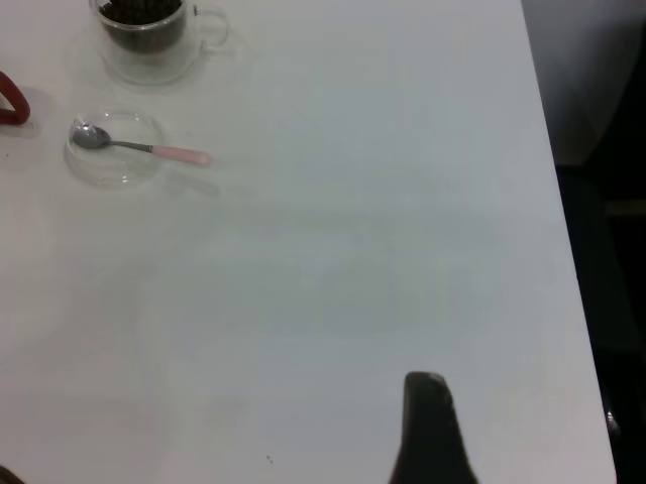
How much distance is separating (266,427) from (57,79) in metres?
0.39

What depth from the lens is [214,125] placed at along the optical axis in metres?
0.58

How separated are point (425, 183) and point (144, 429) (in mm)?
313

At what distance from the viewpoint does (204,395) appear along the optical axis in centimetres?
45.5

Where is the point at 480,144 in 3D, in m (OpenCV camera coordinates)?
(0.154, -0.098, 0.582)

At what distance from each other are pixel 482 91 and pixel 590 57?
0.38m

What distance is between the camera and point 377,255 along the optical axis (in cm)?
52.0

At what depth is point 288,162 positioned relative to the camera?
56.0 cm

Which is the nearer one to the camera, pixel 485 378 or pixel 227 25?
pixel 485 378

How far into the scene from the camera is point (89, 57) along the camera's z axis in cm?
60.7

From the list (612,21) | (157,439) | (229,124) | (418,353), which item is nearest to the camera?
(157,439)

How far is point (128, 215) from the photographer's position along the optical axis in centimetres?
52.5

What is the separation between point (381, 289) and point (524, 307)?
4.63 inches

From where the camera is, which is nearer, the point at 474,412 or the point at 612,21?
the point at 474,412

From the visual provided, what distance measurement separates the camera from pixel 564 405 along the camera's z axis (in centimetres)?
46.7

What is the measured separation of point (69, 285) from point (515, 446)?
1.187 feet

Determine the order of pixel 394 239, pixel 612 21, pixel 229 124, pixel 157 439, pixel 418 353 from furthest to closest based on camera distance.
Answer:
pixel 612 21 > pixel 229 124 > pixel 394 239 > pixel 418 353 > pixel 157 439

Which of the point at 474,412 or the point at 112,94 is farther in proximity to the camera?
the point at 112,94

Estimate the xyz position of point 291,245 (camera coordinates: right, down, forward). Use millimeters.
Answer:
(-23, -2, 520)

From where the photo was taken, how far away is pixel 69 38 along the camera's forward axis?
618 millimetres

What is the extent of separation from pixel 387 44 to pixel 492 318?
31.0 centimetres

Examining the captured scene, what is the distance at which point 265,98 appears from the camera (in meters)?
0.59

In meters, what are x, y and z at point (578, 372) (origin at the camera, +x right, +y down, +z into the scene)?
(0.202, 0.097, 0.480)
